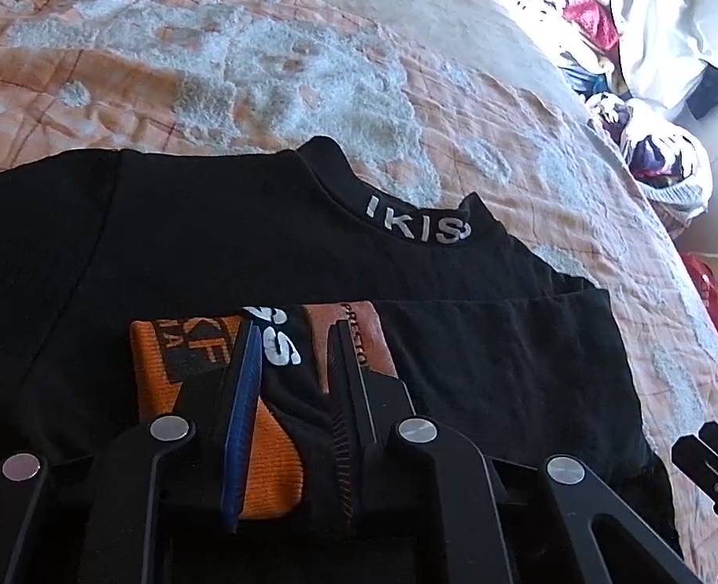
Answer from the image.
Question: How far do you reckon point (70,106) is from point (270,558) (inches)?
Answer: 10.3 inches

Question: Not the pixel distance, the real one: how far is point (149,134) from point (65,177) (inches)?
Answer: 3.1 inches

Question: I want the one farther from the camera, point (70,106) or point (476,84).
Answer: point (476,84)

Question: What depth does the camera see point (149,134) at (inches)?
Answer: 10.1 inches

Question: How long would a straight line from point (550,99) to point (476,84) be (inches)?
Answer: 8.2 inches

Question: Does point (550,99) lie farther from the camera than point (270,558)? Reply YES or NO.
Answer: YES

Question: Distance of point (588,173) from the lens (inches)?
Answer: 22.9 inches

